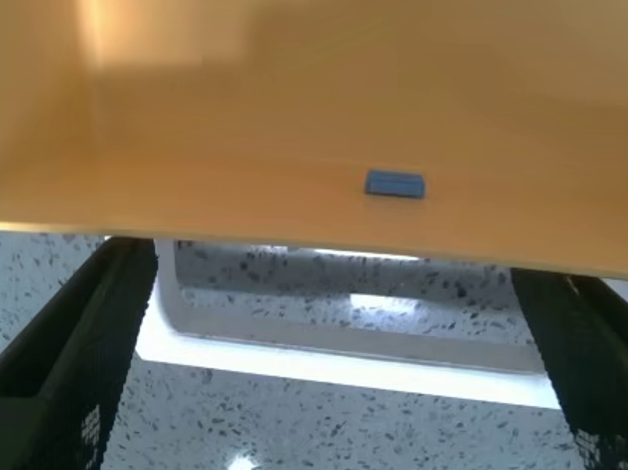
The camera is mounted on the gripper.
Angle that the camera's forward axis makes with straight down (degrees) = 22
